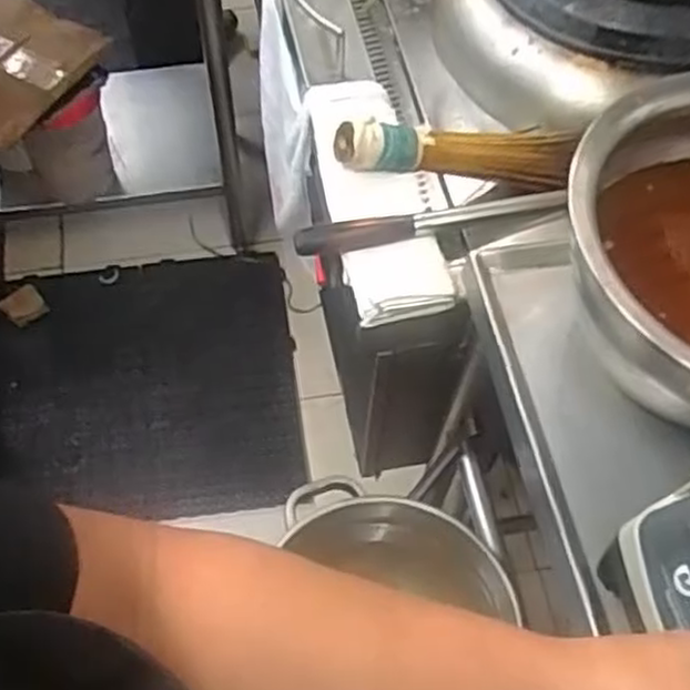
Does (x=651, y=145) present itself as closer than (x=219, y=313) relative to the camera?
Yes

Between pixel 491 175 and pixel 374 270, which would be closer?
pixel 374 270

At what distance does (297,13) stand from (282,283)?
0.846m

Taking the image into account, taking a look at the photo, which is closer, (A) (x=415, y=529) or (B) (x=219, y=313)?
(A) (x=415, y=529)

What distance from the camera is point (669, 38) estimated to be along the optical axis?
3.137 feet

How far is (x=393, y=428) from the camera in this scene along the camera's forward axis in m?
1.127

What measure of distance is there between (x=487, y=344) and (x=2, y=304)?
120.7cm

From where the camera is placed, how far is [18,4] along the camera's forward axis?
148.5cm

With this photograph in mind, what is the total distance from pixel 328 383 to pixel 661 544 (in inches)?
49.39

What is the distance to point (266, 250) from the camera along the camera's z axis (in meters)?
1.859

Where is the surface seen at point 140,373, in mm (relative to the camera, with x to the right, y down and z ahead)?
(-421, 58, 1690)

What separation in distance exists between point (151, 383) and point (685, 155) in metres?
1.199

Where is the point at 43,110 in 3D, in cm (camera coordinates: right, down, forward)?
(-50.5, -39.4, 138.7)

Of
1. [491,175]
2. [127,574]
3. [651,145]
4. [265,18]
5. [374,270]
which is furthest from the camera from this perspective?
[265,18]

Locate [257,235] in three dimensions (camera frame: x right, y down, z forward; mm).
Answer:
(-194, -242, 1847)

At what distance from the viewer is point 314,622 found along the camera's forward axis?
387 mm

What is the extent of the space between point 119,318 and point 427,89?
36.24 inches

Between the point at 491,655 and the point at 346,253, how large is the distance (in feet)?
1.674

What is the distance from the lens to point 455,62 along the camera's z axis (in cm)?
114.3

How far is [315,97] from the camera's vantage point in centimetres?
95.4

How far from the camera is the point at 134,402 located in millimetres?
1660

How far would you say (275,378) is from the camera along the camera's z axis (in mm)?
1690

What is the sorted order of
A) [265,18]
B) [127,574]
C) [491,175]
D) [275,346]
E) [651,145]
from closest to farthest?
1. [127,574]
2. [651,145]
3. [491,175]
4. [265,18]
5. [275,346]
